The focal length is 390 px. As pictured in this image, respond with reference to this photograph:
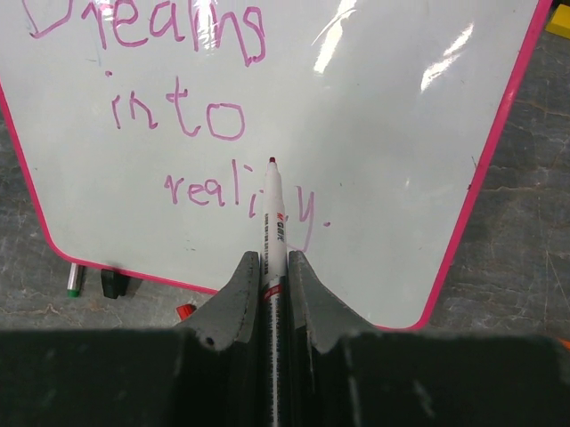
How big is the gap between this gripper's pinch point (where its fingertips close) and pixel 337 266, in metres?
0.156

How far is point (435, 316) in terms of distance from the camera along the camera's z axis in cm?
34.2

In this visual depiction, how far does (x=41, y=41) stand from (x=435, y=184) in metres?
0.279

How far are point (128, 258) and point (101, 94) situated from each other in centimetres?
14.9

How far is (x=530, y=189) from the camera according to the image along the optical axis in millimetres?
362

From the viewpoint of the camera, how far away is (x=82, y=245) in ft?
1.160

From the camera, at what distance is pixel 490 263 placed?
34.9 centimetres

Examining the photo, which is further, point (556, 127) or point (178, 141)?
point (556, 127)

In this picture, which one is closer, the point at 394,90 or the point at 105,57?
the point at 394,90

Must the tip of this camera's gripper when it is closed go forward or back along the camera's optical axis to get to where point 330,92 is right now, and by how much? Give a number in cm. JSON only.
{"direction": "forward", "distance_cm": 8.2}

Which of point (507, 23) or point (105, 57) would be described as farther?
point (105, 57)

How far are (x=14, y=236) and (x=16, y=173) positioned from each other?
72 millimetres

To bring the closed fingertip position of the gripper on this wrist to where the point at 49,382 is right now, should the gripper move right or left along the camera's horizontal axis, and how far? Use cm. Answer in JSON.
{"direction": "left", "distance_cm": 1.7}

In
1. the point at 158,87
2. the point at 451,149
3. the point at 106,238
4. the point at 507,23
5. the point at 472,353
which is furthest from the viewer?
the point at 106,238

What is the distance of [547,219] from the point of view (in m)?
0.354

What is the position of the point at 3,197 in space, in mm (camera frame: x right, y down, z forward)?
(-312, -18, 418)

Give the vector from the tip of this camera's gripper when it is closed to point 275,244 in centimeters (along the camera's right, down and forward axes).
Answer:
(-0.1, -0.6, -0.7)

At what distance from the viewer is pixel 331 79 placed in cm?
22.7

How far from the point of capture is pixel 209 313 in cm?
8.7

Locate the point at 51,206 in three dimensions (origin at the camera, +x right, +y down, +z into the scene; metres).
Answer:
(-0.207, -0.006, 0.335)

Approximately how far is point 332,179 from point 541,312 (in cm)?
23.3

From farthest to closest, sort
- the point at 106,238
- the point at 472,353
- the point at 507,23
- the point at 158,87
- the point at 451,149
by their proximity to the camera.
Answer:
1. the point at 106,238
2. the point at 158,87
3. the point at 451,149
4. the point at 507,23
5. the point at 472,353

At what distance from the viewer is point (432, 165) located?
9.44 inches

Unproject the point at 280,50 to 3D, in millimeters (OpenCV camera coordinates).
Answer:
(-2, -96, 225)

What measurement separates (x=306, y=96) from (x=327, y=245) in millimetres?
112

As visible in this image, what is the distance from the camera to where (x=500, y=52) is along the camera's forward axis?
20.1 cm

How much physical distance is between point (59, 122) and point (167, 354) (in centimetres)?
30.7
